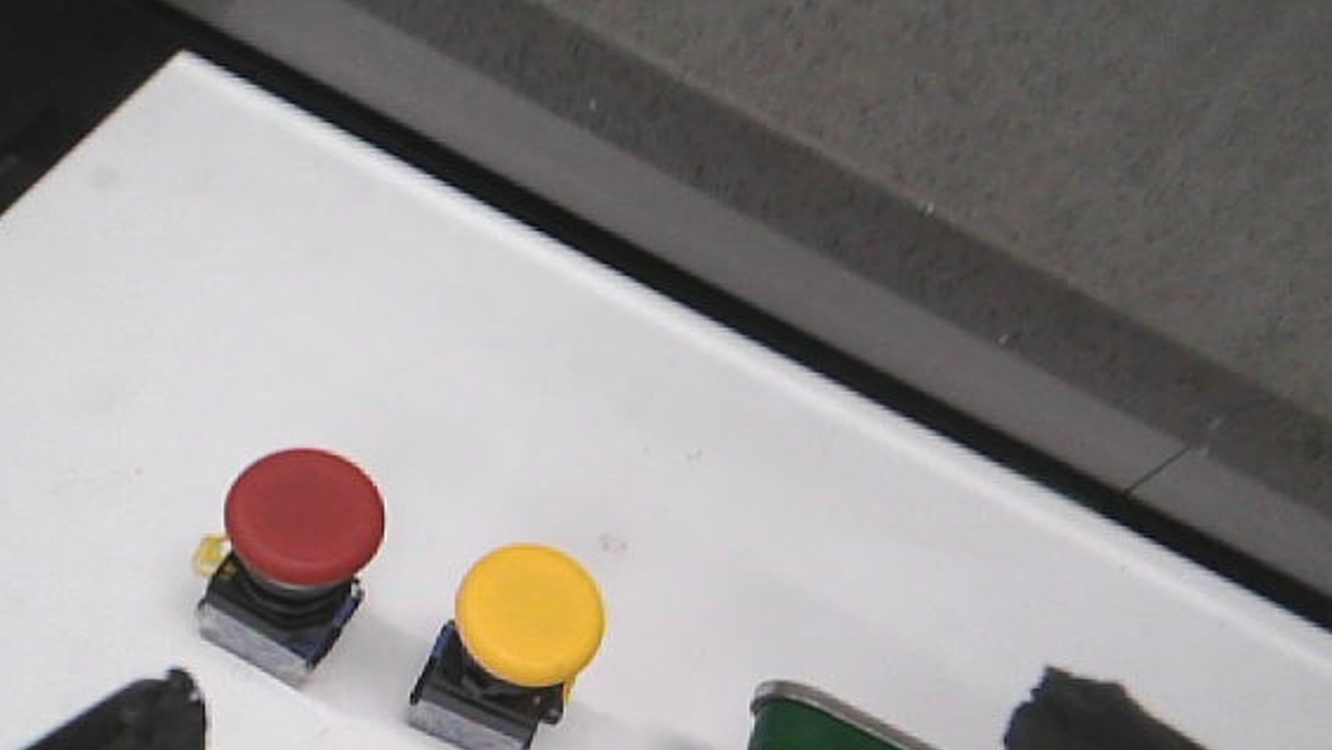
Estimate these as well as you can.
The width across the red-capped button works out to 4 cm.
